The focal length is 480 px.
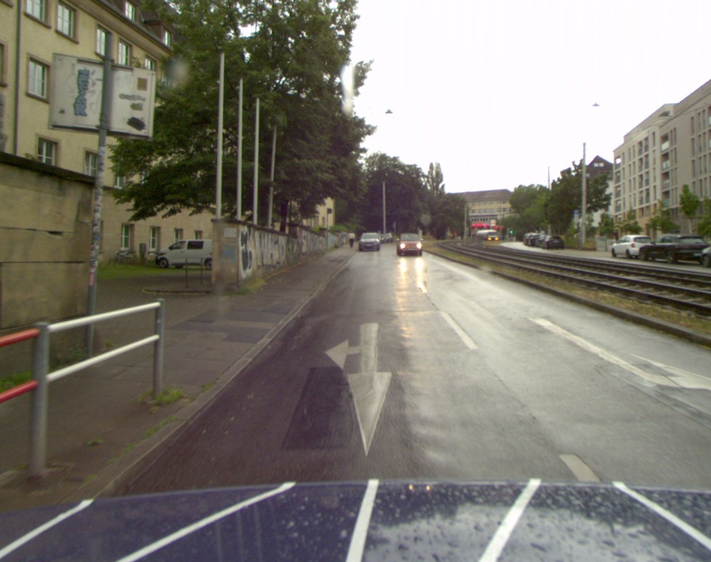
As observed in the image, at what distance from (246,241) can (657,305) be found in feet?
32.7

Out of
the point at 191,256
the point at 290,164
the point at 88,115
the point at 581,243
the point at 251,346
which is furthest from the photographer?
the point at 581,243

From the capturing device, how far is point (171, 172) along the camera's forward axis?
1882 cm

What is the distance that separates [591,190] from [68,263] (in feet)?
165

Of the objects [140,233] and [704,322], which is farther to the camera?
[140,233]

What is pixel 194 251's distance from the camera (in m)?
30.3

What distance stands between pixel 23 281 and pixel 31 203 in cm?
79

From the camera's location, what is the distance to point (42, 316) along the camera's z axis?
5.21 meters

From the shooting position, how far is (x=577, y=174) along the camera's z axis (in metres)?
48.9

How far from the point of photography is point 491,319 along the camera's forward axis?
8.95 m

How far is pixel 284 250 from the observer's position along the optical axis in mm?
18390

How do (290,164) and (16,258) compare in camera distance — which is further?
(290,164)

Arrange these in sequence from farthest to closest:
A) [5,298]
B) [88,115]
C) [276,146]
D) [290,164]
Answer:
[276,146]
[290,164]
[88,115]
[5,298]

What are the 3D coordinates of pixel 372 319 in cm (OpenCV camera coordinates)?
(37, 75, 950)

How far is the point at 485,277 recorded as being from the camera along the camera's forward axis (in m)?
16.8

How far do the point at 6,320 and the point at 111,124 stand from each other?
2.44m

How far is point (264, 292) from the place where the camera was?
13.2 m

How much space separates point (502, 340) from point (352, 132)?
19.3 metres

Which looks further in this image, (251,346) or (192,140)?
(192,140)

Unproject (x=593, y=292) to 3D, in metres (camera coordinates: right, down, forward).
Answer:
(6.41, 0.30, 12.60)

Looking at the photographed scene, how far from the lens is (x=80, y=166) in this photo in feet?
87.5

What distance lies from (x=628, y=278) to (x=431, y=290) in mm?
8411

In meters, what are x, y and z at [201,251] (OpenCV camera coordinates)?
(-9.52, -1.95, 30.19)
